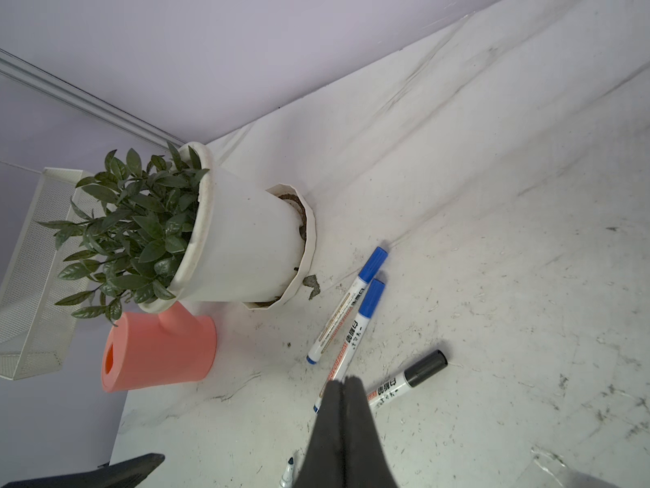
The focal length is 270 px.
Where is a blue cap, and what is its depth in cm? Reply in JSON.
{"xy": [377, 258], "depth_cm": 26.9}
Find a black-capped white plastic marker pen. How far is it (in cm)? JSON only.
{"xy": [399, 385], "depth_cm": 22.5}
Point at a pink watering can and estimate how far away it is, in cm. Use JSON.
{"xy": [160, 348], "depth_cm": 36.8}
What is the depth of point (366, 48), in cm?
35.9
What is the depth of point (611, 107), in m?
0.191
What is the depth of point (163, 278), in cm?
23.9
